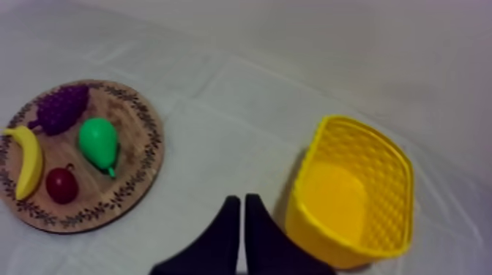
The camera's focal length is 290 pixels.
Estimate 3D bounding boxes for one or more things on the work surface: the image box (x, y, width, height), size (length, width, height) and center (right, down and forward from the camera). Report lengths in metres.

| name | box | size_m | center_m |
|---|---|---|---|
| yellow plastic basket | [286, 116, 127, 153] | [0.221, 0.183, 0.109] | [0.154, 0.090, 0.403] |

